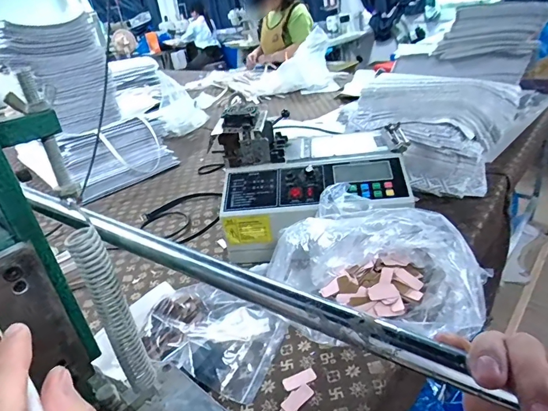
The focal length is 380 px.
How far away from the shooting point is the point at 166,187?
3.998ft

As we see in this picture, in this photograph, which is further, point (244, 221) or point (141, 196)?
point (141, 196)

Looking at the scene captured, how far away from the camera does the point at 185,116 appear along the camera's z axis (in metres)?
1.658

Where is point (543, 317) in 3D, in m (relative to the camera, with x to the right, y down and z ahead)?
(1.087, 0.452, 1.536)

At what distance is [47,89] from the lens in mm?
1162

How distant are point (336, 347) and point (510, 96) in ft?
2.691

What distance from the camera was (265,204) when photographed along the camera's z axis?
0.807 metres

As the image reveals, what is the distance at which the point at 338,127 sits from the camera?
138.6cm

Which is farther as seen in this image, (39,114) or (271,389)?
(271,389)

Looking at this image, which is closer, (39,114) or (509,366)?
(509,366)

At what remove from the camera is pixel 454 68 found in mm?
1248

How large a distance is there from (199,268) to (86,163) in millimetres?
990

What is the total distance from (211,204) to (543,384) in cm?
95.7

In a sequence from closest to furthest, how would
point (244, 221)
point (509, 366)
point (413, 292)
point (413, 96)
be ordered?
point (509, 366) < point (413, 292) < point (244, 221) < point (413, 96)

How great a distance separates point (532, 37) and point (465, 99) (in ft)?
1.788

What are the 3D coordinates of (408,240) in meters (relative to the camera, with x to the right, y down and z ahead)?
(0.222, 0.058, 0.632)

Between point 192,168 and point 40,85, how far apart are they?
20.23 inches

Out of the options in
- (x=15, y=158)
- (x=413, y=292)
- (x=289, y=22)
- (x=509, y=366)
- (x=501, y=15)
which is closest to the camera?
(x=509, y=366)

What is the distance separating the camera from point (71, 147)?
119.8cm

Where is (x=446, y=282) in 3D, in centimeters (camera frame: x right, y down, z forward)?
(28.5, 12.7, 63.1)

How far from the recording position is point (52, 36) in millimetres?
1187

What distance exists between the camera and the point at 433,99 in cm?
97.9

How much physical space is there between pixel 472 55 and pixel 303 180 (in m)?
0.835
